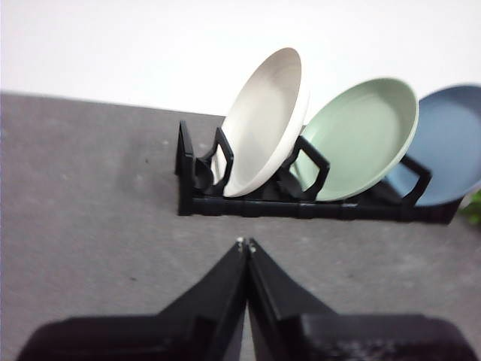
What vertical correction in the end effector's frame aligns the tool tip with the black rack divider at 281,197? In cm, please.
Down 11.6 centimetres
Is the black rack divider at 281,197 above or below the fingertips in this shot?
Above
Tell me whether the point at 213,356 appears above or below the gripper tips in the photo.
Below
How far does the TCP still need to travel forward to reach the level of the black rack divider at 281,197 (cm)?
32.1 centimetres
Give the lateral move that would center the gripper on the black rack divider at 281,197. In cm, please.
Right 4.9 centimetres
